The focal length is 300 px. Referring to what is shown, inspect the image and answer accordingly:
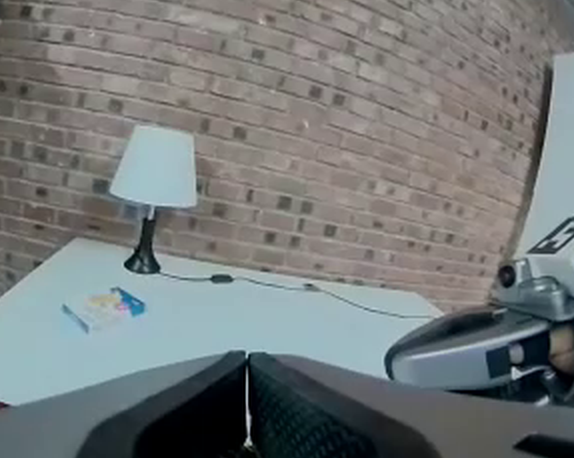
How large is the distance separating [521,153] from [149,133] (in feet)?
4.948

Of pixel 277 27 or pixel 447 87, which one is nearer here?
pixel 277 27

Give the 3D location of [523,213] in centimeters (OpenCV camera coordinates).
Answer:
(112.1, -5.6, 128.4)

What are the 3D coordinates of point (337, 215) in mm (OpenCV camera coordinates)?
(166, -45, 1006)

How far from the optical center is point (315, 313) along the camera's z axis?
793mm

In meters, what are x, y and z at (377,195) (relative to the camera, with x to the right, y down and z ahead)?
(0.310, -0.114, 1.031)

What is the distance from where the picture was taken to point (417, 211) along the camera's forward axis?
1.100 meters

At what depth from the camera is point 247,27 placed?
2.497 feet

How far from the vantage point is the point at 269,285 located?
34.64 inches

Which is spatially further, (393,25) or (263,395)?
(393,25)

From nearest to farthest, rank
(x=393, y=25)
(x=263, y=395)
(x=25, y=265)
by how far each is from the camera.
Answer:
1. (x=263, y=395)
2. (x=25, y=265)
3. (x=393, y=25)

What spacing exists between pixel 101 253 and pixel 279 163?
0.578 metres

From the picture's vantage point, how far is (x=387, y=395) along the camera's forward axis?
7.2 cm

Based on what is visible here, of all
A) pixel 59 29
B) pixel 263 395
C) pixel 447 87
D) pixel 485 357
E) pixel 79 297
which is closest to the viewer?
pixel 263 395

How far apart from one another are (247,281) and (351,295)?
34.3cm

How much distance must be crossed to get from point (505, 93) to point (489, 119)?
0.529 feet

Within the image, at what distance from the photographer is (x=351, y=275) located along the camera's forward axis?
1.087 meters

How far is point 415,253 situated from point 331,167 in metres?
0.497

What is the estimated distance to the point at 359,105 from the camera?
925 millimetres

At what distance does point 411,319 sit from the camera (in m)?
0.906

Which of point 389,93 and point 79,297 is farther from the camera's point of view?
point 389,93

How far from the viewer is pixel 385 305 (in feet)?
3.187

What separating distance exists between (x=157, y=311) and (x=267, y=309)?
0.271 meters
